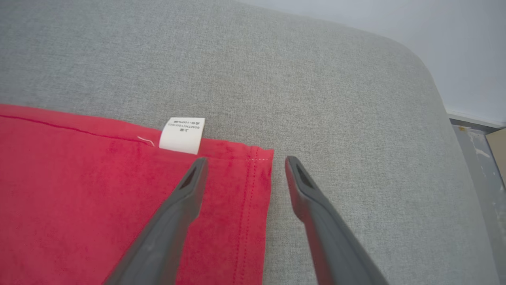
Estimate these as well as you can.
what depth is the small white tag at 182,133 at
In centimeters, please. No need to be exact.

14 centimeters

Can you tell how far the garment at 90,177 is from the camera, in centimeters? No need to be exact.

13 centimeters

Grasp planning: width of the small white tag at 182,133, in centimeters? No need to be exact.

3 centimeters

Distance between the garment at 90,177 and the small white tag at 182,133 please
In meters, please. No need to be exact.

0.07 meters

